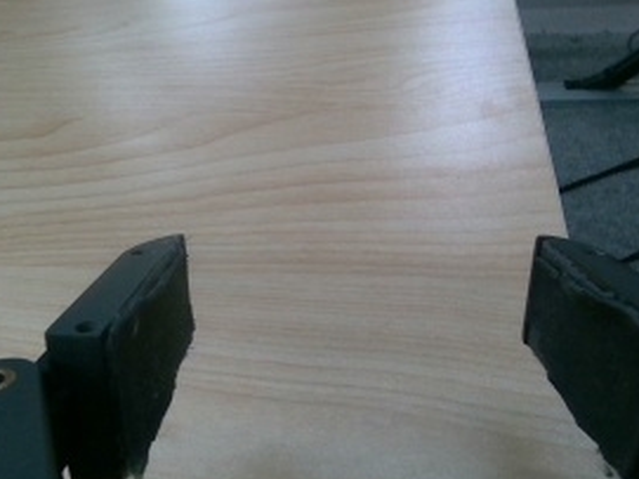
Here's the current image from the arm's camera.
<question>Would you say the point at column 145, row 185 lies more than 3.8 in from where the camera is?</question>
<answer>yes</answer>
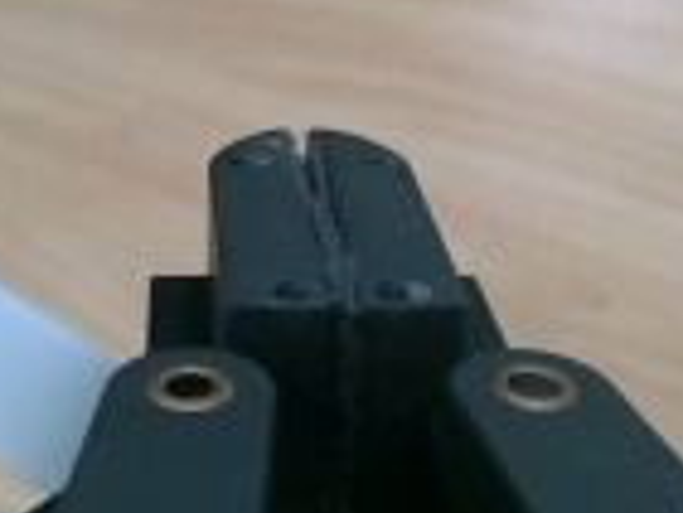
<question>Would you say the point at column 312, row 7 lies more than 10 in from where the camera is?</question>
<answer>yes</answer>
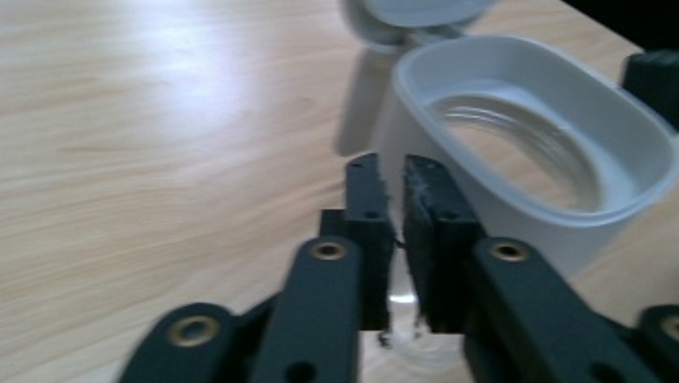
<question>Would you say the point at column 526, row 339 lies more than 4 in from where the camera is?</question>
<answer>no</answer>
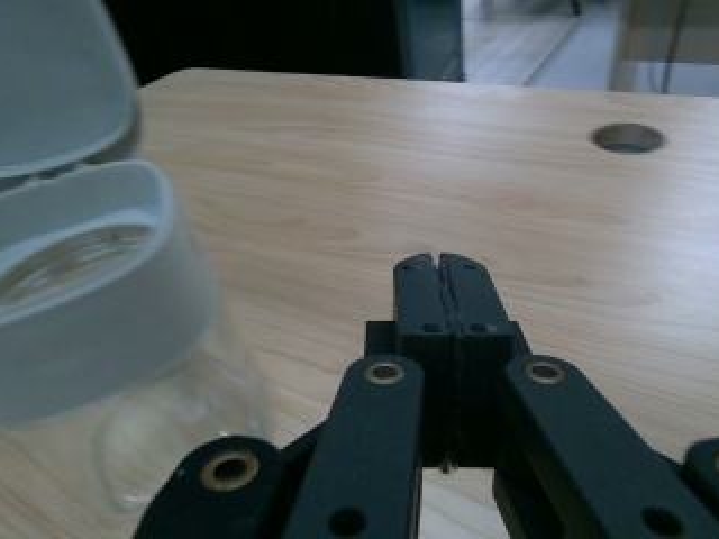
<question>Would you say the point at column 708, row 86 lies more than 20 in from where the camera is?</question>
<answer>yes</answer>
